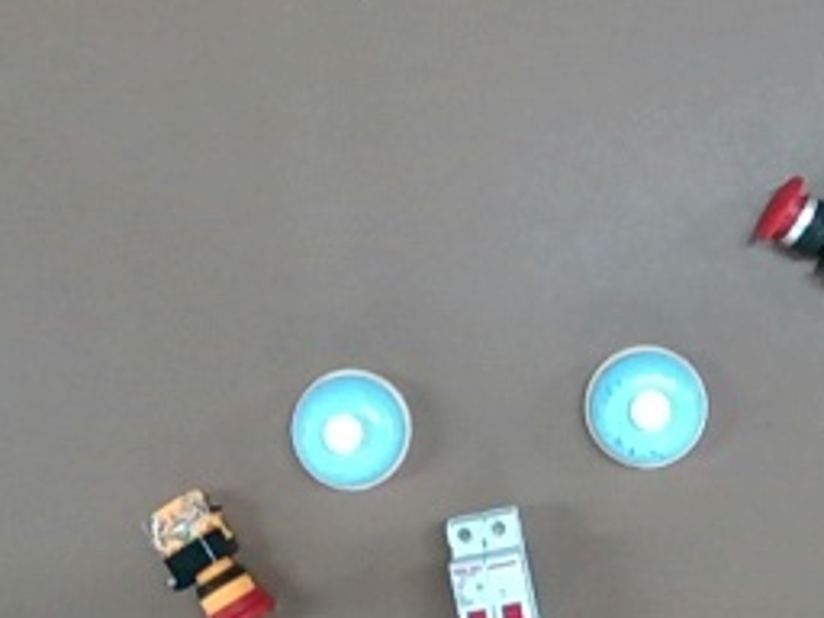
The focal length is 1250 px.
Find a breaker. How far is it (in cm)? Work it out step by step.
Location: (490, 587)
Edges: (455, 599), (534, 583)
Size in the image = sqrt((534 - 455)^2 + (599 - 583)^2) = 81 px
Real size ≈ 4.0 cm
Distance = focal length * real size / size in the image = 1250 * 4.0 / 81 = 61.7 cm
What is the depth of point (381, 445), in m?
0.65
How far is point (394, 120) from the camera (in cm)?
67.6
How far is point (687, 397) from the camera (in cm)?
63.8
